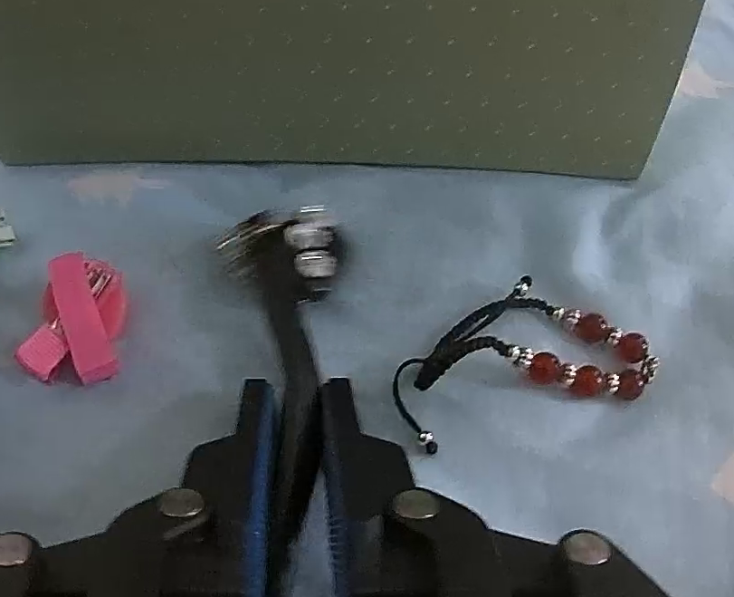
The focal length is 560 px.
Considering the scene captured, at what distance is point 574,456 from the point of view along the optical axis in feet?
0.385

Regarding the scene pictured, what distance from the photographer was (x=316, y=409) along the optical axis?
0.376ft

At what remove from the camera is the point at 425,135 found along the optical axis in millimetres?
154

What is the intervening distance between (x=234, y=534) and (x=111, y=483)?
5.3cm

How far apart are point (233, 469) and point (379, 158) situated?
0.105 m

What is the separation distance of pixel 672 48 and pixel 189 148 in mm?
145

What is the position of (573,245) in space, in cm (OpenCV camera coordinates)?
(5.8, -1.4, 14.8)

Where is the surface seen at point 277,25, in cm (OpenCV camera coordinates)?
(-2.1, -6.7, 12.5)

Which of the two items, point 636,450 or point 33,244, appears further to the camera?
point 33,244

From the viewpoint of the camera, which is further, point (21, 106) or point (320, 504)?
point (21, 106)

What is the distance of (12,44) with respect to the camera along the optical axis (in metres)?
0.128

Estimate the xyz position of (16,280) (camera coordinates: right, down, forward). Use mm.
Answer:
(-105, -4, 144)

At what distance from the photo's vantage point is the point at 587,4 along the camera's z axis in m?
0.111

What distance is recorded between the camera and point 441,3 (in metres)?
0.116

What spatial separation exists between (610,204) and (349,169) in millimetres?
80

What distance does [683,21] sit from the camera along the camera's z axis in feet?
0.361

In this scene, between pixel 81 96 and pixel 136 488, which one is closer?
pixel 136 488

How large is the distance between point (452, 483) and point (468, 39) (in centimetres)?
10.2

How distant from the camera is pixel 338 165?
0.166 meters

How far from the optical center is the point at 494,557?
70mm

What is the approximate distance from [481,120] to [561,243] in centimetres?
4.0
